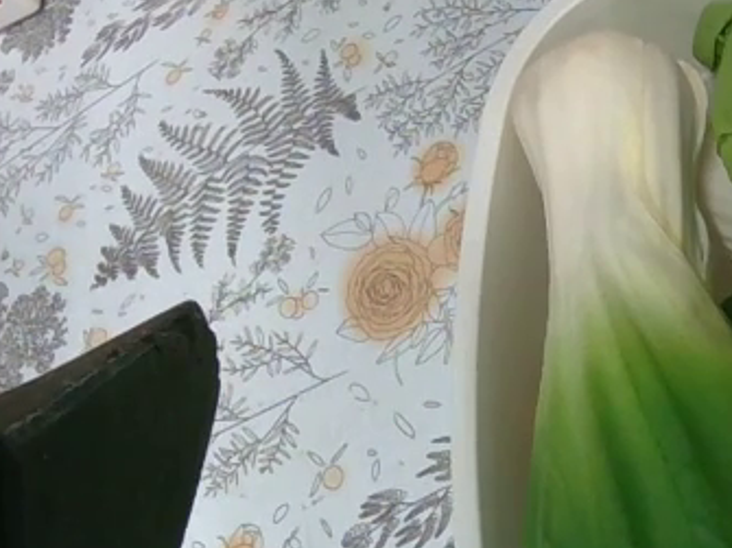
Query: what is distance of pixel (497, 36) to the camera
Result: Maybe 40.5 cm.
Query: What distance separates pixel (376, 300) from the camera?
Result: It's 39.1 cm away.
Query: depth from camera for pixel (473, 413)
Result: It's about 26.5 cm away.
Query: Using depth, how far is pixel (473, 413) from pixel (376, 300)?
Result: Somewhere around 13.2 cm.
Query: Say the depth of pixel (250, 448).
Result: It's roughly 39.8 cm from the lens.
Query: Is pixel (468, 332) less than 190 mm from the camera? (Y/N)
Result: N.
